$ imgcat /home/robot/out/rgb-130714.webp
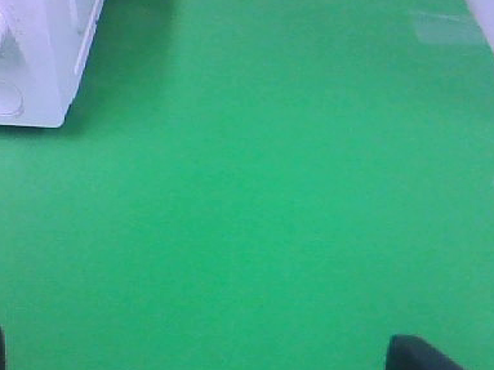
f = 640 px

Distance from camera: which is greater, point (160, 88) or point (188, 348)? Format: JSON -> {"value": "point (160, 88)"}
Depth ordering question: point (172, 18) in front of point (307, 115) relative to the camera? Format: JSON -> {"value": false}
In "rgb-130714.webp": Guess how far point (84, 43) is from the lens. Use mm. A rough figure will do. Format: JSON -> {"value_mm": 562}
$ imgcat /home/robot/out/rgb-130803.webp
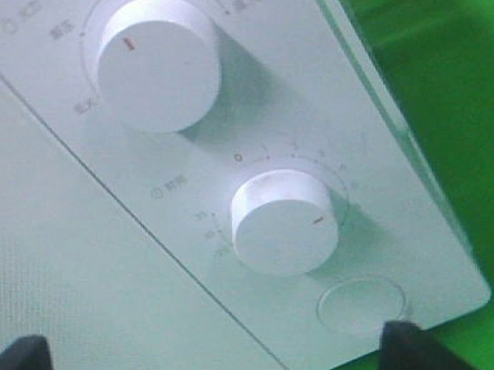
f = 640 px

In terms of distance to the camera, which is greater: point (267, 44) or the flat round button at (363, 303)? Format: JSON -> {"value": "flat round button at (363, 303)"}
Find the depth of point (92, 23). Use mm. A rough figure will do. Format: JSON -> {"value_mm": 188}
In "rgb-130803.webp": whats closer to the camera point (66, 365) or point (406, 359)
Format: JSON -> {"value": "point (406, 359)"}
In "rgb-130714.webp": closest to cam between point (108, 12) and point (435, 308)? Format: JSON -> {"value": "point (435, 308)"}
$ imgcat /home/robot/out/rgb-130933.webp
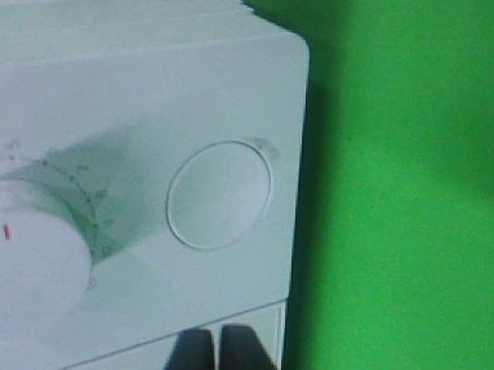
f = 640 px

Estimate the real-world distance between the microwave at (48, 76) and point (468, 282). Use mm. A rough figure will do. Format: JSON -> {"value_mm": 117}
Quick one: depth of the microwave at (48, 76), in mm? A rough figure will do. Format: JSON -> {"value_mm": 149}
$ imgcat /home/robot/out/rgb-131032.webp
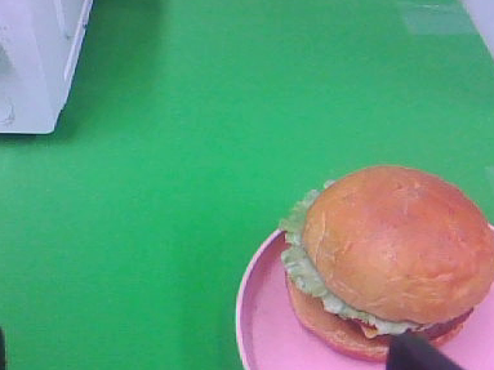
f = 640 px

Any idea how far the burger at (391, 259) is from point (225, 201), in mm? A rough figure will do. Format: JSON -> {"value_mm": 170}
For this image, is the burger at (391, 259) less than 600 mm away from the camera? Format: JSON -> {"value": true}
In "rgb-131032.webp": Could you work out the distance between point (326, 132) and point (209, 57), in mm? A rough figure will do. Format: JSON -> {"value_mm": 144}
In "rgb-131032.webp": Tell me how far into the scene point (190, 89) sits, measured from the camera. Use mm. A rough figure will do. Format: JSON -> {"value_mm": 579}
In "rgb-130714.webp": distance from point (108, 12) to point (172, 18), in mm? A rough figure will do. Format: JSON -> {"value_mm": 65}
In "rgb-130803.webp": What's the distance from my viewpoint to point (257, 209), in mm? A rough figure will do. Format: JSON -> {"value_mm": 213}
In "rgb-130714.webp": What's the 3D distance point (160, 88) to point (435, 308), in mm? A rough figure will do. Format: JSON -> {"value_mm": 298}
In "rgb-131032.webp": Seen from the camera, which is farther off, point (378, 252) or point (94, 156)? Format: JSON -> {"value": "point (94, 156)"}
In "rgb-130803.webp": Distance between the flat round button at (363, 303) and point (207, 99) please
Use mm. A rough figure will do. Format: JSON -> {"value_mm": 117}
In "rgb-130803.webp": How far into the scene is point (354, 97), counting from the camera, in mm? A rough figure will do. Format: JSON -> {"value_mm": 209}
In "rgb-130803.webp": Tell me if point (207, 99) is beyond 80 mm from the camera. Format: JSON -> {"value": true}
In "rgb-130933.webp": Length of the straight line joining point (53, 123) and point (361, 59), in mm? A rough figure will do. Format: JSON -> {"value_mm": 89}
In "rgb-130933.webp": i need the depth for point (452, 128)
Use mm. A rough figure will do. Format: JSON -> {"value_mm": 165}
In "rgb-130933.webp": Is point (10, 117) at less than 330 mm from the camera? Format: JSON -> {"value": true}
